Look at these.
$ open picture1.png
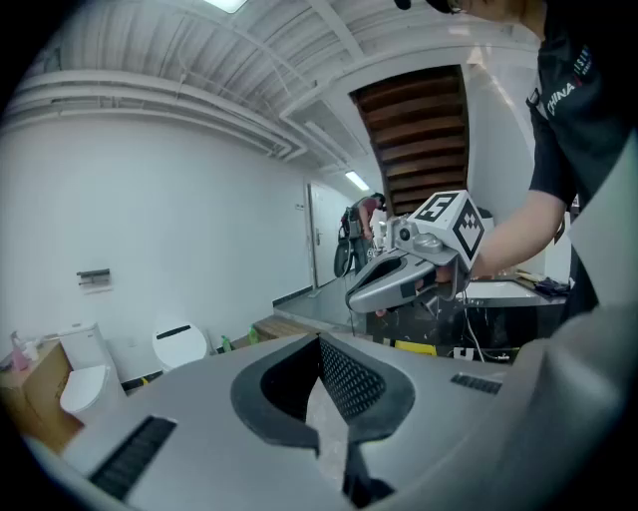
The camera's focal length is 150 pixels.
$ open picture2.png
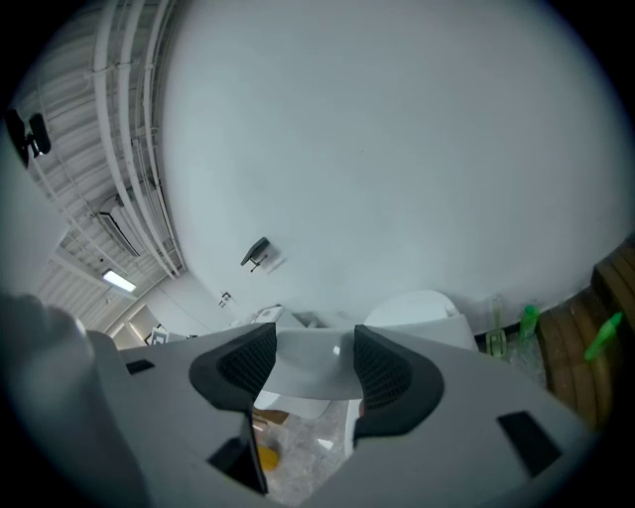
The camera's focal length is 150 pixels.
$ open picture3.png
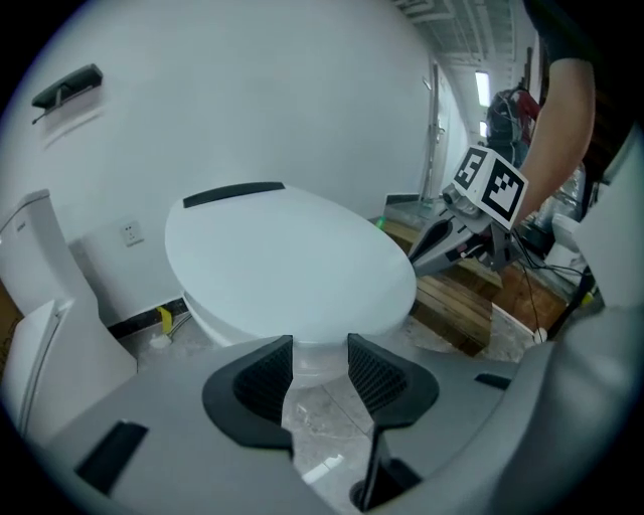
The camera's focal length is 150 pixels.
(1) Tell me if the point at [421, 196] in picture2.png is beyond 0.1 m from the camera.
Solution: yes
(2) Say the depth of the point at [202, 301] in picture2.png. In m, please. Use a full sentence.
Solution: In camera coordinates, the point at [202, 301] in picture2.png has a depth of 3.48 m.
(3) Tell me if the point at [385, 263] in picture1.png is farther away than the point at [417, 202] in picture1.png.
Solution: no
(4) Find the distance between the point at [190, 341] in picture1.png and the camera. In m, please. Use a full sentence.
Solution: Measured from the camera, the point at [190, 341] in picture1.png is 0.84 m away.
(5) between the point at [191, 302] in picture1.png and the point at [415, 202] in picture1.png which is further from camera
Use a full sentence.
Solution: Of the point at [191, 302] in picture1.png and the point at [415, 202] in picture1.png, the one sitting further away is the point at [415, 202] in picture1.png.
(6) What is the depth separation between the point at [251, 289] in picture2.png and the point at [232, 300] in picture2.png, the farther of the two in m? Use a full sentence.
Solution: The depth offset of the point at [232, 300] in picture2.png relative to the point at [251, 289] in picture2.png is 0.81 m.
